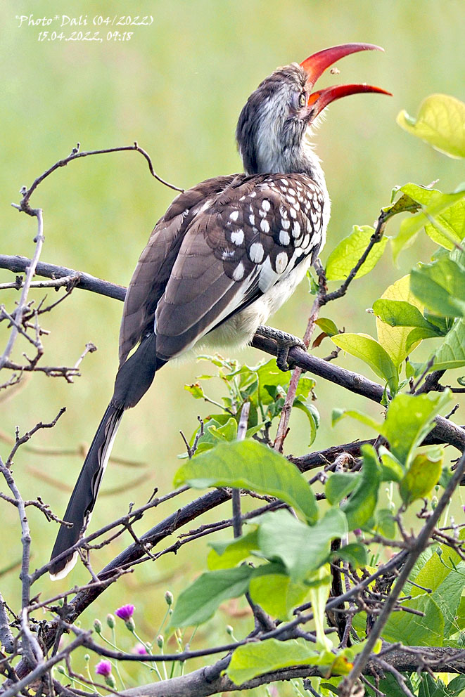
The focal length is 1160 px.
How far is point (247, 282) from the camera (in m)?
0.726
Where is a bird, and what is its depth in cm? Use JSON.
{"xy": [222, 258], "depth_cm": 71.8}
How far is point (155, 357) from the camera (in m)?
0.668
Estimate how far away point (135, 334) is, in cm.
68.9
